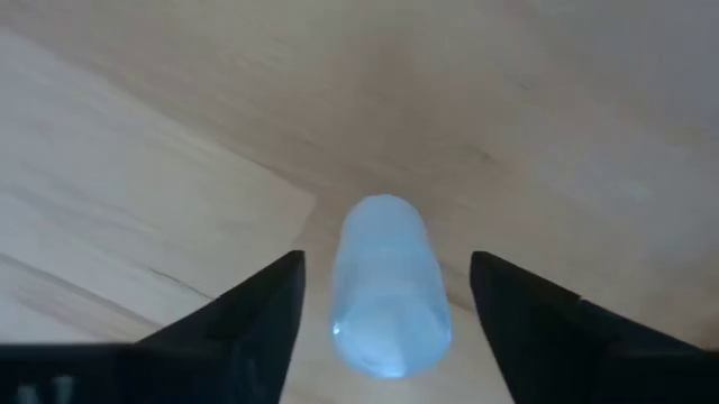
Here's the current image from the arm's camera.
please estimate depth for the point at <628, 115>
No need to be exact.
129 millimeters.
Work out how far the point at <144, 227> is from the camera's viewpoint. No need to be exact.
155 millimeters.
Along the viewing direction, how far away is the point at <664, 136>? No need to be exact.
131 millimeters.
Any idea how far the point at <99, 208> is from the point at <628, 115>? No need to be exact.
210 millimeters.
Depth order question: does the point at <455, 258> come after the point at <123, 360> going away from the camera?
Yes.
